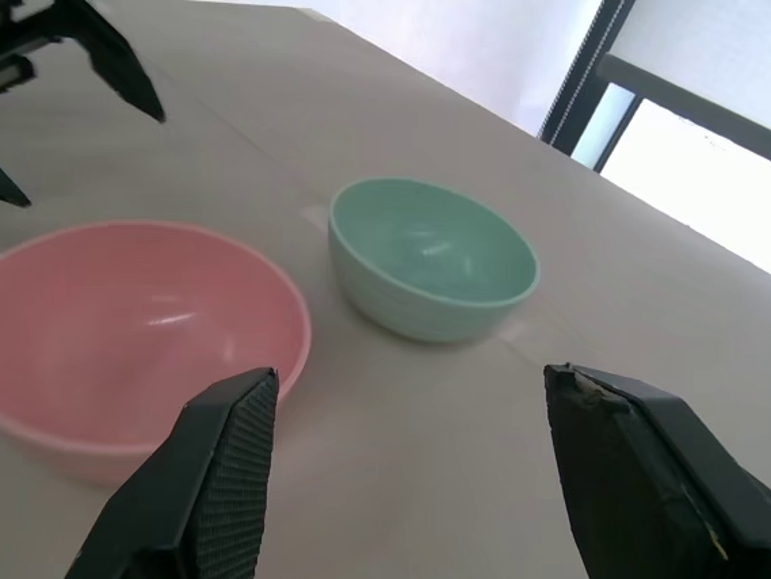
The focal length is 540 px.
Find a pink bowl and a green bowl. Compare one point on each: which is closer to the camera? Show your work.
Pink bowl: at (80, 339), depth ≈ 24.7 cm
Green bowl: at (432, 265), depth ≈ 37.5 cm
Comparison: 24.7 < 37.5
Closer to the camera: pink bowl
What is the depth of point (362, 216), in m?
0.339
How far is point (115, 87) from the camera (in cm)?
30.2
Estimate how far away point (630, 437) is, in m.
0.069
